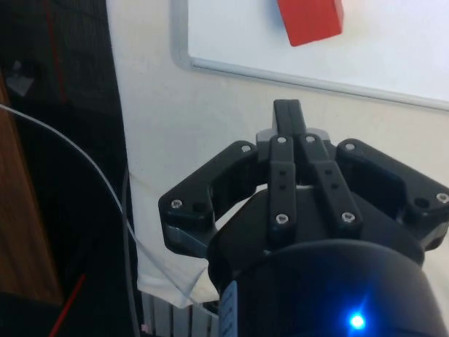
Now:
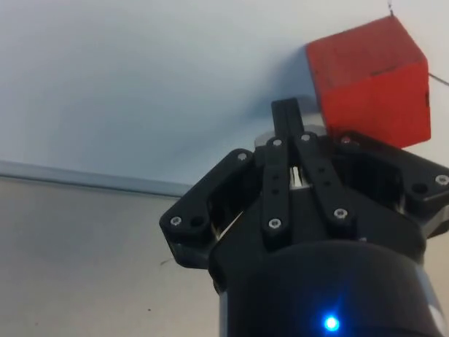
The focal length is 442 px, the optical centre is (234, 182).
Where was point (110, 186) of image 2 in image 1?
[258, 77]
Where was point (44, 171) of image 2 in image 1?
[221, 66]
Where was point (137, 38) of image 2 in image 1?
out of view
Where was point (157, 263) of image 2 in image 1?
hidden
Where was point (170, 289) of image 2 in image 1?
hidden
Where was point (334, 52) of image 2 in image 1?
out of view
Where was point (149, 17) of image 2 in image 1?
out of view
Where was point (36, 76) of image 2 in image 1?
[226, 0]
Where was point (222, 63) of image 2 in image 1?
out of view
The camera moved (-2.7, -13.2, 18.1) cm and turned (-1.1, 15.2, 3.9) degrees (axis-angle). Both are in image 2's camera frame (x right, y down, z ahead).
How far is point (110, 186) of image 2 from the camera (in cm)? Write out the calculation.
Match in image 1: (258, 77)
Lens distortion: small
Without the rotation = (258, 77) rotated by (1.1, -15.2, -3.9) degrees = (131, 68)
Disparity in y = 68 - 186 = -118 px
Pixels from centre = 68 - 182 = -114 px
Depth = (focal length × move down - pixels from centre × move ahead) / disparity = (442 × (-13.2) - (-114) × 18.1) / (-118) = (-5834.4 - (-2063.4)) / (-118) = -3771 / (-118) = 32.0 cm
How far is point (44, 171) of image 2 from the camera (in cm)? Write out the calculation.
Match in image 1: (221, 66)
Lens distortion: small
Without the rotation = (221, 66) rotated by (1.1, -15.2, -3.9) degrees = (91, 56)
Disparity in y = 56 - 171 = -115 px
Pixels from centre = 56 - 182 = -126 px
Depth = (focal length × move down - pixels from centre × move ahead) / disparity = (442 × (-13.2) - (-126) × 18.1) / (-115) = (-5834.4 - (-2280.6)) / (-115) = -3553.8 / (-115) = 30.9 cm
